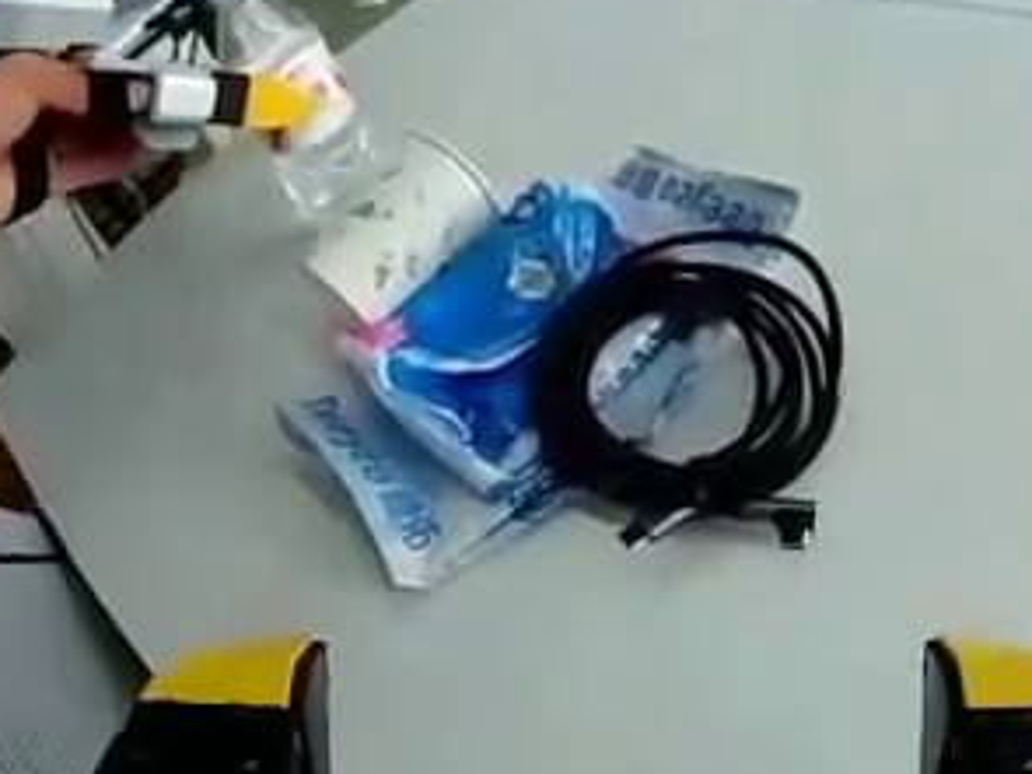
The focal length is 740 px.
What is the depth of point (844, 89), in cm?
38.7
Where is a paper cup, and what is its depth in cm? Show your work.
Position in the image: (435, 201)
Edges: (332, 290), (470, 161)
Size in pixels = √((470 − 332)² + (290 − 161)²) = 189 px
True size ≈ 8.3 cm
Distance = focal length × true size / size in pixels = 740 × 8.3 / 189 = 32.5 cm
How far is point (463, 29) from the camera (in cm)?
61.7
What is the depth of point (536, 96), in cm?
47.5
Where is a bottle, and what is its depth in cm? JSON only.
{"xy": [334, 155], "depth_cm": 38.7}
